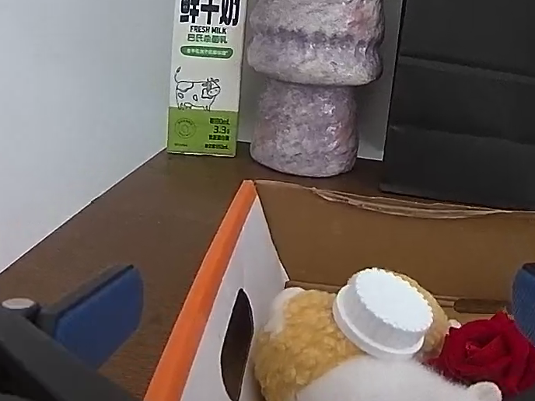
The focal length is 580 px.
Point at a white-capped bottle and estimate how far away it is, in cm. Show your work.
Location: (385, 313)
Opposite edges: (334, 300), (431, 330)
Apparent size = sqrt((431 - 334)^2 + (330 - 300)^2) = 102 px
Real size ≈ 4.1 cm
Distance = focal length * real size / apparent size = 580 * 4.1 / 102 = 23.3 cm
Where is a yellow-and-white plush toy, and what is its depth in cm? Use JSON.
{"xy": [303, 344], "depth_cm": 21.7}
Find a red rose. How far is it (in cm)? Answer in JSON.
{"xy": [494, 352], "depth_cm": 22.5}
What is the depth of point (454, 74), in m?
0.52
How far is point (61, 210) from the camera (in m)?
0.75
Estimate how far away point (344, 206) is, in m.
0.34
